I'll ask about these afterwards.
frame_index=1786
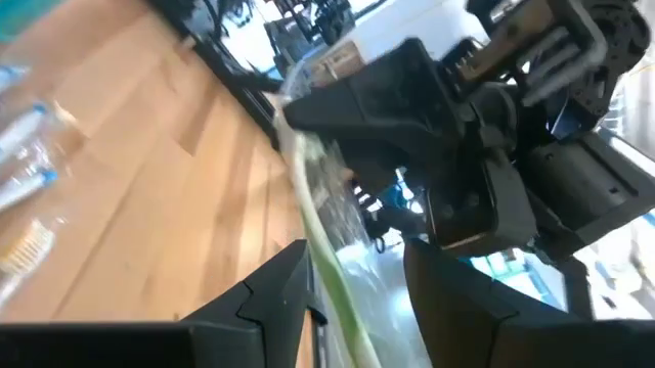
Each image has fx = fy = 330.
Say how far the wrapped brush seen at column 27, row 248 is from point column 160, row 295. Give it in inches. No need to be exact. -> 4 inches.
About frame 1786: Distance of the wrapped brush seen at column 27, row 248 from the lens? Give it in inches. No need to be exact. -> 7 inches.
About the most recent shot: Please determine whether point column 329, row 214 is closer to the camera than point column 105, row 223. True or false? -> True.
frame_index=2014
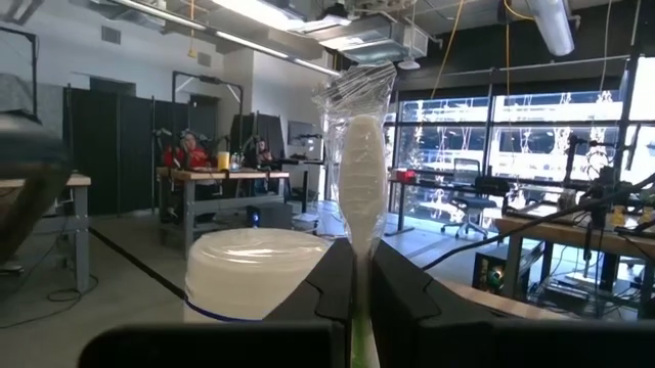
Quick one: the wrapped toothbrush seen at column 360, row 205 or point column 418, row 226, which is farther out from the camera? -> Point column 418, row 226.
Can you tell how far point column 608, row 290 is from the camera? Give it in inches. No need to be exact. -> 87 inches.
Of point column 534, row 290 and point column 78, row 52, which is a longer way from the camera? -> Point column 78, row 52.
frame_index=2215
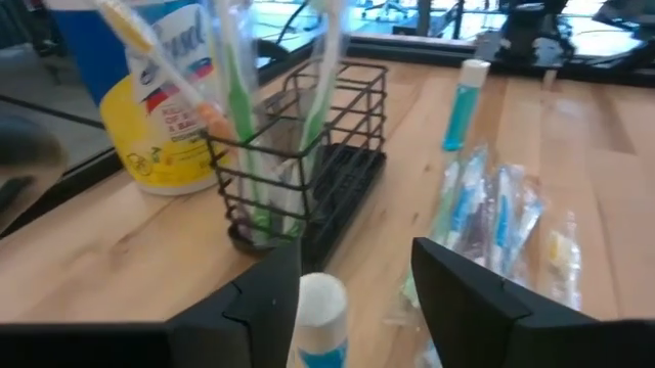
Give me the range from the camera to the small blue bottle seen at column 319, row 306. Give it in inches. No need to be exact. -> 5 inches.
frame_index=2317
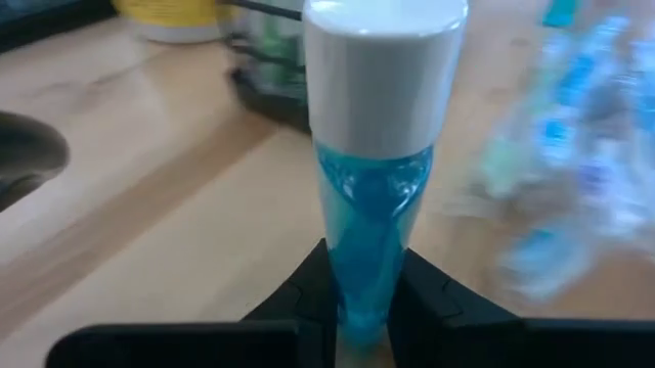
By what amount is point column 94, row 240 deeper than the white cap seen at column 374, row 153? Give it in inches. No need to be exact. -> 3 inches.
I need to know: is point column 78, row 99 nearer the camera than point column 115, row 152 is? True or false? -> False.
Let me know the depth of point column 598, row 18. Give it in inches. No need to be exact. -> 10 inches.
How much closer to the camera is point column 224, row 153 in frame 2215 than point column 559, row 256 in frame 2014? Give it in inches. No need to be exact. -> 93 inches.
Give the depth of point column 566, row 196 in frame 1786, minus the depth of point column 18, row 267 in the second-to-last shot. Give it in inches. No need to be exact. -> -2 inches.
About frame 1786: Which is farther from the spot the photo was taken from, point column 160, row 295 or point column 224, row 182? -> Point column 224, row 182.
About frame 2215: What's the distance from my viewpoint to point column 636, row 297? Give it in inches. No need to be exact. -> 8 inches.
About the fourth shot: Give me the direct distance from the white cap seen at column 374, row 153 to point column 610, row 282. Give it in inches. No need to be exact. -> 4 inches.
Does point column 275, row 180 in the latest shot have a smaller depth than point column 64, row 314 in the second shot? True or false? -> True.
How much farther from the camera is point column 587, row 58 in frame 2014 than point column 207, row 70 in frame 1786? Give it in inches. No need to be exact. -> 118 inches.
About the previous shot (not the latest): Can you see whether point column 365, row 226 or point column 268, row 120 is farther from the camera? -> Point column 365, row 226.
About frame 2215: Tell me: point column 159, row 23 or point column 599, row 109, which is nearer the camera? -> Point column 159, row 23.
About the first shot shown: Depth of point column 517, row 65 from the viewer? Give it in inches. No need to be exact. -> 6 inches.
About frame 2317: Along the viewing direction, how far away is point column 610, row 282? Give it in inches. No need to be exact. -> 4 inches.
